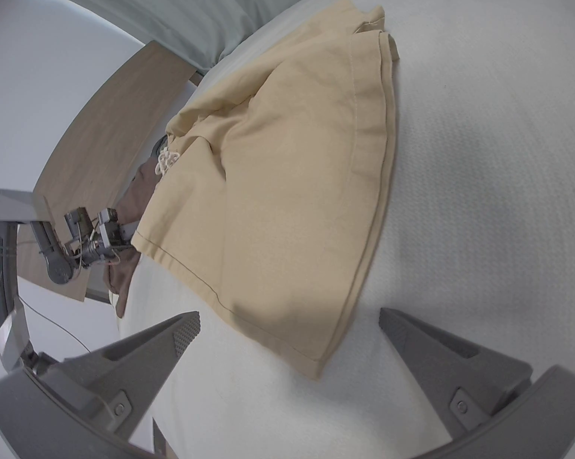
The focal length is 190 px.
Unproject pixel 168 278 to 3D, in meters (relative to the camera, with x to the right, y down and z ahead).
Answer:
(-0.144, 0.061, 0.211)

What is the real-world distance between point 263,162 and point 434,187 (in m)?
0.111

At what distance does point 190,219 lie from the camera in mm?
173

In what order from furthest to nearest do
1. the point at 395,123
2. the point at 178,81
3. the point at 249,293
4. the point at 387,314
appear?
the point at 178,81 > the point at 249,293 > the point at 395,123 > the point at 387,314

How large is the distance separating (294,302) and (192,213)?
0.444 ft

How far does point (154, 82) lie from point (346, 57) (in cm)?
132.0

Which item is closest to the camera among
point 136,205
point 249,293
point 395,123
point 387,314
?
point 387,314

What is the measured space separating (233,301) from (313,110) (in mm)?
138

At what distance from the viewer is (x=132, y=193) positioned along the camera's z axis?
0.436 meters

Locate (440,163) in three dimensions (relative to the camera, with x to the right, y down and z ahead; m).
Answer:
(0.066, -0.028, 0.067)

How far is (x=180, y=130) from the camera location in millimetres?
315

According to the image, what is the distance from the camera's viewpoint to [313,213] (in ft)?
0.329

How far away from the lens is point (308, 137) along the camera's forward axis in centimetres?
11.8

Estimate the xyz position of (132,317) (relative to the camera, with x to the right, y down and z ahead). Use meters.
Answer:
(-0.284, 0.165, 0.280)

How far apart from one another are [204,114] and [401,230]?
0.919 feet

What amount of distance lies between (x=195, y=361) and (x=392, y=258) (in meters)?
0.158

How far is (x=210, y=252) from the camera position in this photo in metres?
0.150

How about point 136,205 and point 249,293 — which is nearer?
point 249,293

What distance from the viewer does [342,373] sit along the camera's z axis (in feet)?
0.220

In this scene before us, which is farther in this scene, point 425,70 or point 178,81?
point 178,81

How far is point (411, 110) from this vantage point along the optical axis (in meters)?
0.081

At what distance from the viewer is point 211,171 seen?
0.176m

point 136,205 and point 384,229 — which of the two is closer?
point 384,229
